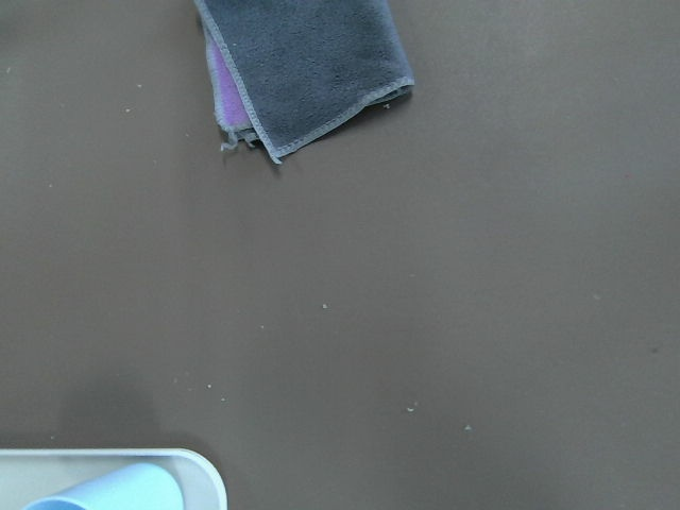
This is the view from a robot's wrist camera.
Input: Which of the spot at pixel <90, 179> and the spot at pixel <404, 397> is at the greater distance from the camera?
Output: the spot at pixel <90, 179>
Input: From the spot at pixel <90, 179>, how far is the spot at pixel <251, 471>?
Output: 237 millimeters
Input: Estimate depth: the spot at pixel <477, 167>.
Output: 310 millimeters
